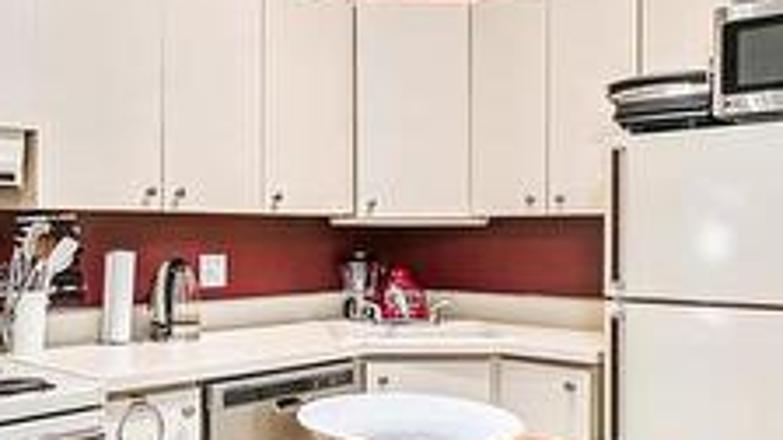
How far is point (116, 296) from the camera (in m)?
2.64
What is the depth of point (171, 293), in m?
2.77
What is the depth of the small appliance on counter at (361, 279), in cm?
352.3
